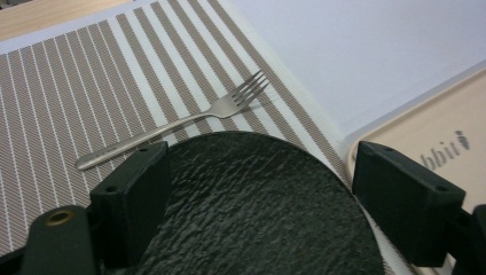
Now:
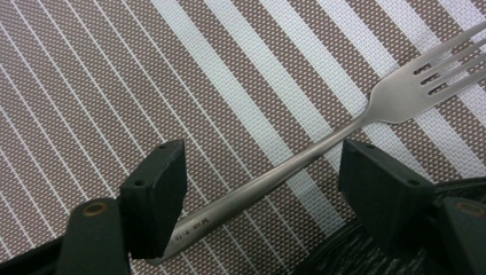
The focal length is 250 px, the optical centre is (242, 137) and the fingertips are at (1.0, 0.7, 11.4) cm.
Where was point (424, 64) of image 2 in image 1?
[236, 92]
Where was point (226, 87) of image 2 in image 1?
[143, 88]
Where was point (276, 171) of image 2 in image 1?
[158, 131]
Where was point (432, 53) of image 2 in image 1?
[240, 86]
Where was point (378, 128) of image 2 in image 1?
[213, 119]
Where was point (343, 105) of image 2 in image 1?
[198, 106]
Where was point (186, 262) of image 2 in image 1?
[97, 172]
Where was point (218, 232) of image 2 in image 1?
[120, 157]
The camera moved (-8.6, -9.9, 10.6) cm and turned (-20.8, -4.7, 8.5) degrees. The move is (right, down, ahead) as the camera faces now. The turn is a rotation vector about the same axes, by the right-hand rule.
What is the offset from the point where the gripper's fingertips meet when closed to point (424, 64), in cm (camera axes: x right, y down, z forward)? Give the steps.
Same point in image 1: (236, 92)
Lens distortion: small
Corrected for the turn = (236, 92) rotated by (20.8, 4.7, -8.5) degrees = (242, -13)
Disparity in x = 242 - 424 = -182 px
Pixels from centre = 242 - 242 = 0 px
Depth = (focal length * move right - pixels from centre * move ahead) / disparity = (250 * (-8.6) - 0 * 10.6) / (-182) = (-2150 - 0) / (-182) = -2150 / (-182) = 11.8 cm
Right of the camera = (x - centre x) * depth / focal length = (424 - 242) * 11.8 / 250 = 8.6 cm
Down from the camera = (y - centre y) * depth / focal length = (64 - 137) * 11.8 / 250 = -3.4 cm
Offset = (right, down, depth) - fingertips = (8.6, -3.4, 11.8) - (1.0, 0.7, 11.4) = (7.6, -4.1, 0.4) cm
Would the fingertips close on that exact spot? no
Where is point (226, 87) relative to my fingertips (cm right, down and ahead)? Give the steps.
Same point in image 1: (143, 88)
Lens distortion: small
Corrected for the turn = (143, 88) rotated by (20.8, 4.7, -8.5) degrees = (140, 2)
Disparity in x = 140 - 226 = -86 px
Pixels from centre = 140 - 242 = -102 px
Depth = (focal length * move right - pixels from centre * move ahead) / disparity = (250 * (-8.6) - (-102) * 10.6) / (-86) = (-2150 - (-1081.2)) / (-86) = -1068.8 / (-86) = 12.4 cm
Right of the camera = (x - centre x) * depth / focal length = (226 - 242) * 12.4 / 250 = -0.8 cm
Down from the camera = (y - centre y) * depth / focal length = (87 - 137) * 12.4 / 250 = -2.5 cm
Offset = (right, down, depth) - fingertips = (-0.8, -2.5, 12.4) - (1.0, 0.7, 11.4) = (-1.8, -3.2, 1.0) cm
Would the fingertips close on that exact spot? no
